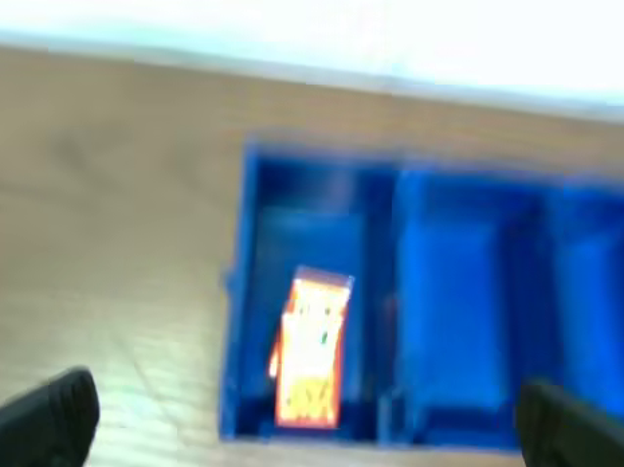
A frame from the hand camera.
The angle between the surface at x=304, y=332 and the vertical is 69 degrees.
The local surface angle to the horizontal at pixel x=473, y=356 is 2 degrees.
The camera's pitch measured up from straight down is 22 degrees.
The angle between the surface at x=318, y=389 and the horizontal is 13 degrees.
